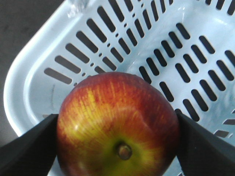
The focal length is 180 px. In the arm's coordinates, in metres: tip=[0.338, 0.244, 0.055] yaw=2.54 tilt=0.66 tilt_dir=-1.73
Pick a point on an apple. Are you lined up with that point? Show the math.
Apple: at (117, 124)
Where the gripper would land if it went straight down: (117, 130)
Error right in the image ≈ 0.011 m
Error up in the image ≈ 0.004 m
Image right, in the arm's axes = (cos(yaw), sin(yaw)) = (cos(2.54), sin(2.54)) = (-0.824, 0.566)
Image up, in the arm's axes = (-sin(yaw), cos(yaw)) = (-0.566, -0.824)
Move = error right × image right + error up × image up = 0.011 × (-0.824, 0.566) + 0.004 × (-0.566, -0.824) = (-0.011, 0.003) m
Goal = tip + move = (0.338, 0.244) + (-0.011, 0.003) = (0.327, 0.247) m
Distance to move = √((-0.011)² + 0.003²) = 0.011 m
Lined up (within 0.02 m)? 0.011 < 0.02, so yes
